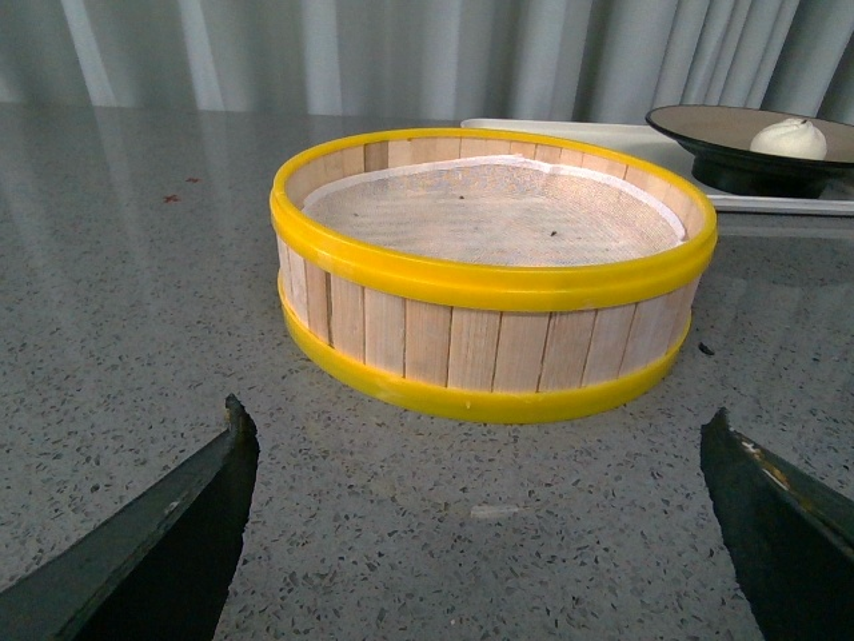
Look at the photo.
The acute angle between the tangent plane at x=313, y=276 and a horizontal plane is 87 degrees.
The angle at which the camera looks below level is 32 degrees.
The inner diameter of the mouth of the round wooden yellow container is 21.2 centimetres.
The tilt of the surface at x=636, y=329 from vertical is 1 degree.
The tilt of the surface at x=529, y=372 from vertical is 2 degrees.
